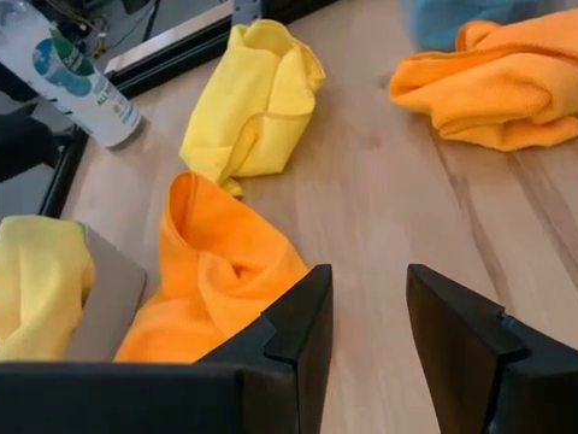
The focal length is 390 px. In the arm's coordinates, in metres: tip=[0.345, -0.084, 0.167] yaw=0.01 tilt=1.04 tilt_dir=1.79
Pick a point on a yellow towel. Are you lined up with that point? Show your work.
Yellow towel: at (34, 271)
Going straight down, the gripper lands at: (449, 415)
Offset right in the picture ≈ -0.323 m
Offset up in the picture ≈ 0.117 m
Picture right, in the arm's axes = (cos(yaw), sin(yaw)) = (cos(0.01), sin(0.01)) = (1.000, 0.010)
Picture up, in the arm's axes = (-sin(yaw), cos(yaw)) = (-0.010, 1.000)
Move = offset right * picture right + offset up * picture up = -0.323 * (1.000, 0.010) + 0.117 * (-0.010, 1.000) = (-0.324, 0.114) m
New position = tip + move = (0.345, -0.084) + (-0.324, 0.114) = (0.021, 0.030) m
Distance to move = sqrt((-0.324)^2 + 0.114^2) = 0.343 m
Lined up (within 0.02 m)? 0.343 >= 0.02, so no
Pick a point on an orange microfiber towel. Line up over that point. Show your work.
Orange microfiber towel: at (505, 92)
Going straight down, the gripper lands at: (449, 415)
Offset right in the picture ≈ 0.084 m
Offset up in the picture ≈ 0.201 m
Picture right, in the arm's axes = (cos(yaw), sin(yaw)) = (cos(0.01), sin(0.01)) = (1.000, 0.010)
Picture up, in the arm's axes = (-sin(yaw), cos(yaw)) = (-0.010, 1.000)
Move = offset right * picture right + offset up * picture up = 0.084 * (1.000, 0.010) + 0.201 * (-0.010, 1.000) = (0.082, 0.202) m
New position = tip + move = (0.345, -0.084) + (0.082, 0.202) = (0.427, 0.118) m
Distance to move = sqrt(0.082^2 + 0.202^2) = 0.218 m
Lined up before moving (within 0.02 m)? 0.218 >= 0.02, so no
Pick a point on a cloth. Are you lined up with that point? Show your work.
Cloth: at (251, 116)
Going straight down, the gripper lands at: (449, 415)
Offset right in the picture ≈ -0.147 m
Offset up in the picture ≈ 0.281 m
Picture right, in the arm's axes = (cos(yaw), sin(yaw)) = (cos(0.01), sin(0.01)) = (1.000, 0.010)
Picture up, in the arm's axes = (-sin(yaw), cos(yaw)) = (-0.010, 1.000)
Move = offset right * picture right + offset up * picture up = -0.147 * (1.000, 0.010) + 0.281 * (-0.010, 1.000) = (-0.150, 0.280) m
New position = tip + move = (0.345, -0.084) + (-0.150, 0.280) = (0.195, 0.196) m
Distance to move = sqrt((-0.150)^2 + 0.280^2) = 0.318 m
Lined up (within 0.02 m)? 0.318 >= 0.02, so no
